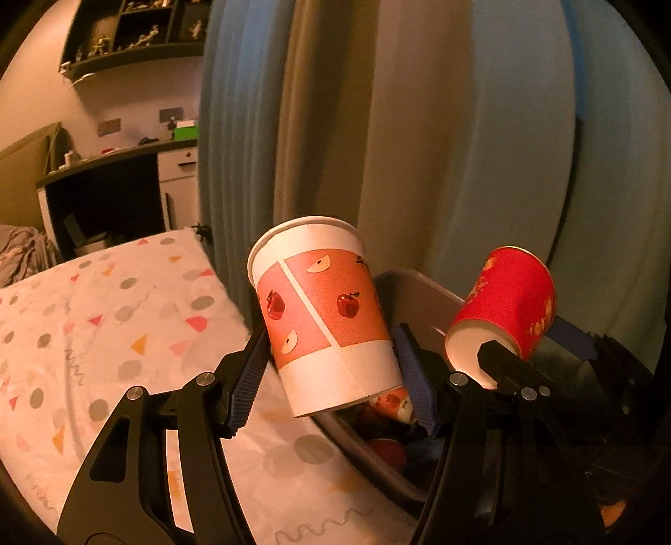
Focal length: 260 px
(1) Which lies at the greater depth: the spot at (485,430) or the spot at (311,59)? Answer in a sentence.
Solution: Of the pair the spot at (485,430) and the spot at (311,59), the one farther out is the spot at (311,59).
(2) depth from camera for the spot at (538,211)
Round it. Answer in a sentence.
Solution: The camera sees the spot at (538,211) at a depth of 0.20 m.
(3) Is the spot at (289,67) nearer the camera than the spot at (408,97), or is it the reverse? Answer in a sentence.
Solution: Between the spot at (408,97) and the spot at (289,67), the nearer to the camera turns out to be the spot at (408,97).
(4) Can you tell how far the spot at (266,114) is from the camera? Round it. Answer in a sentence.
Solution: Measured from the camera, the spot at (266,114) is 0.39 m away.
